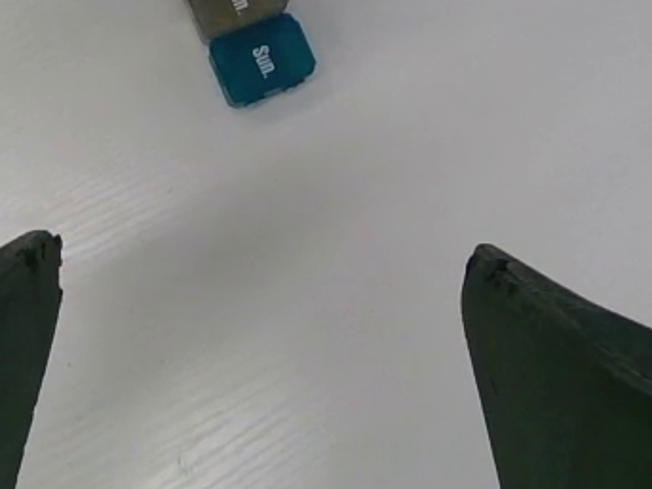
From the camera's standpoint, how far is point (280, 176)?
32.2 cm

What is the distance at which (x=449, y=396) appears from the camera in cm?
33.9

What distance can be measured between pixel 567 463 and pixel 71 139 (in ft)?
0.830

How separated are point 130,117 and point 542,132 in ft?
0.619

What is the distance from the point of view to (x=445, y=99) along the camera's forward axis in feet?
1.115

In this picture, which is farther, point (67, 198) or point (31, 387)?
point (67, 198)

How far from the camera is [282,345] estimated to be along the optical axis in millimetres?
322

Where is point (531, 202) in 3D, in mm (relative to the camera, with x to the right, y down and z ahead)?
(94, -20, 349)

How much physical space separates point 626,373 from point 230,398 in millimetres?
247

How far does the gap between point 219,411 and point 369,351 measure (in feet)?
0.226

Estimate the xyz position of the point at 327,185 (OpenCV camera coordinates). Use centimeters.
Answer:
(0.0, -2.6, 32.7)

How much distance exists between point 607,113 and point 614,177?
31 millimetres

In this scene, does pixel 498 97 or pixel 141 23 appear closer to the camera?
pixel 141 23

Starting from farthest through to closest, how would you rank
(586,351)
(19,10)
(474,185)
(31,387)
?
(474,185), (19,10), (31,387), (586,351)

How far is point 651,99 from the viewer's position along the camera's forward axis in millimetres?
365

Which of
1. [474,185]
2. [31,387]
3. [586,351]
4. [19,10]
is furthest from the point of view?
[474,185]

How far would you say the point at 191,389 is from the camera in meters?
0.313

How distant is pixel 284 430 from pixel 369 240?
0.290 ft

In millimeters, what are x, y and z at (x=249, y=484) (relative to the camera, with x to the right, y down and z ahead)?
(-32, 99, 318)

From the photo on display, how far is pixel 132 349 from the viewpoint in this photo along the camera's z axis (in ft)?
1.007

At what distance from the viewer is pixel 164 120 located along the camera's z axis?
310mm

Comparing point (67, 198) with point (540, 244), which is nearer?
point (67, 198)

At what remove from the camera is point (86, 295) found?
0.993ft
